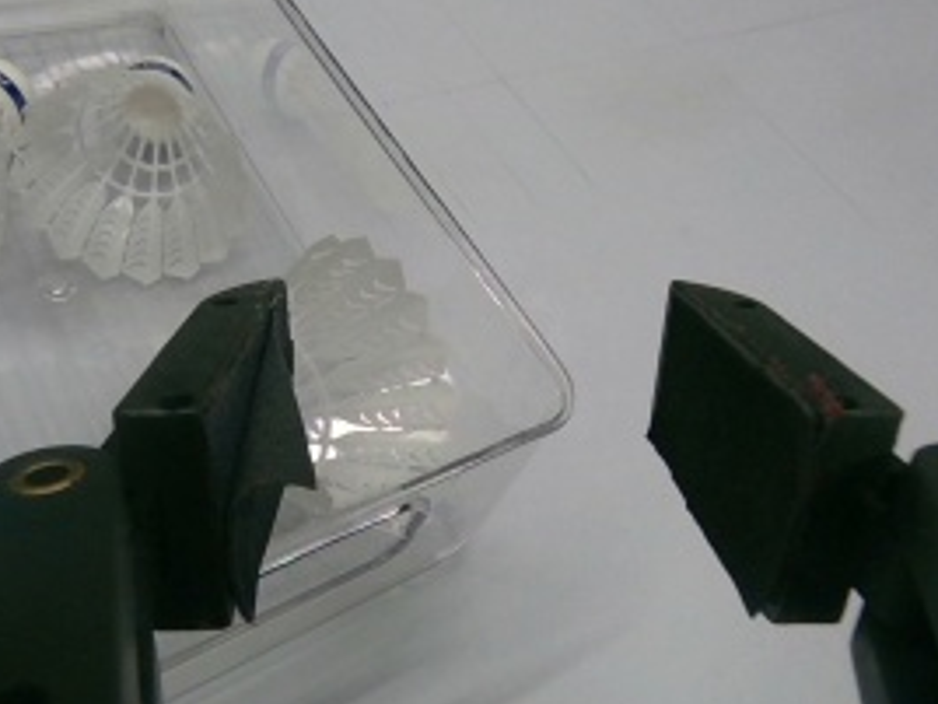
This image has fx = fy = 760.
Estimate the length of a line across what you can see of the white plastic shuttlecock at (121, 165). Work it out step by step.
True span: about 6.6 cm
Edge pixels: (68, 81), (190, 273)
Span in the image = sqrt((190 - 68)^2 + (273 - 81)^2) = 227 px
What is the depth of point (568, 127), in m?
0.33
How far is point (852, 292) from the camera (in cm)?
31.3
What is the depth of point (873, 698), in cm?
7.5
